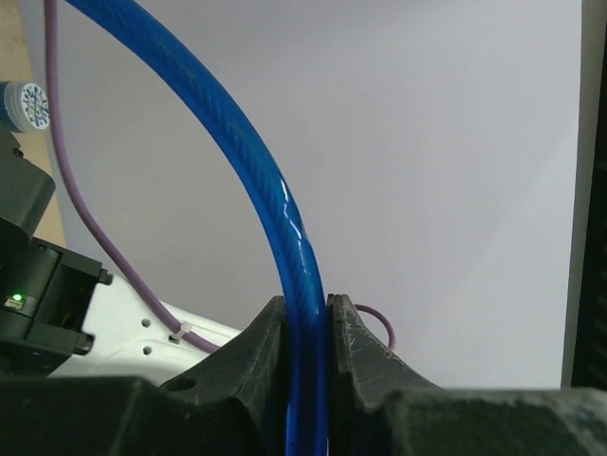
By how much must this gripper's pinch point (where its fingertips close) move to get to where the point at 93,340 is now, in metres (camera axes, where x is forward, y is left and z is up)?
(0.102, 0.128, -0.040)

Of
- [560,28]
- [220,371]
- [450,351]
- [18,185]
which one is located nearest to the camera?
[220,371]

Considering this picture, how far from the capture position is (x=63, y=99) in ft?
2.334

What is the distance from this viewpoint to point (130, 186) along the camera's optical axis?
741 mm

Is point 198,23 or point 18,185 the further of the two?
point 198,23

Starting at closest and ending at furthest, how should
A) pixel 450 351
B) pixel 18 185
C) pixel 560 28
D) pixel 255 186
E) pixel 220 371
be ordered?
pixel 220 371 → pixel 255 186 → pixel 18 185 → pixel 560 28 → pixel 450 351

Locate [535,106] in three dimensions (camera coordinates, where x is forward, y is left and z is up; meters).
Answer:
(0.702, -0.419, 0.219)

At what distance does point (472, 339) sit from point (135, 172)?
0.713m

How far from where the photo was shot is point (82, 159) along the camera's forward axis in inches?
28.79

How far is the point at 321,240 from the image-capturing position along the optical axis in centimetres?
75.7

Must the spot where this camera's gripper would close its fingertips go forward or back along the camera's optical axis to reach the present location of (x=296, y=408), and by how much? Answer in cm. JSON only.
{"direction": "back", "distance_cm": 3.3}

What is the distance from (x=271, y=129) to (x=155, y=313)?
493 millimetres

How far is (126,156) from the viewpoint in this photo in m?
0.730

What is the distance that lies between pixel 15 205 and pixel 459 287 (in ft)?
2.421

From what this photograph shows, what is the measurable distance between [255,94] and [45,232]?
1.320 ft

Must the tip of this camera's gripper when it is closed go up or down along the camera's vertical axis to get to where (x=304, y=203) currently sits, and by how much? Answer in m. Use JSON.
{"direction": "up", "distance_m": 0.070}

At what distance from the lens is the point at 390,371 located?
0.079 metres

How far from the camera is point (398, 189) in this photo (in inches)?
28.98

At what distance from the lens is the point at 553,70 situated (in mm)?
689

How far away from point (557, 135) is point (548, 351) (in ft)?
1.425

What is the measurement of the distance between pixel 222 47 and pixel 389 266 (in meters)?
0.484

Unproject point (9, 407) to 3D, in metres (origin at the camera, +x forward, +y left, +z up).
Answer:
(0.034, 0.023, -0.014)

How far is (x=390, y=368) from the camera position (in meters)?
0.081

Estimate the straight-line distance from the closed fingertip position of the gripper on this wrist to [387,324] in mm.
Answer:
675

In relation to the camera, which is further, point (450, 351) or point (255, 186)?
point (450, 351)

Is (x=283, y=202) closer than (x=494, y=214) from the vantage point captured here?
Yes

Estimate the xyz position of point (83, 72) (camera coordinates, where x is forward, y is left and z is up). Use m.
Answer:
(0.704, 0.363, 0.258)
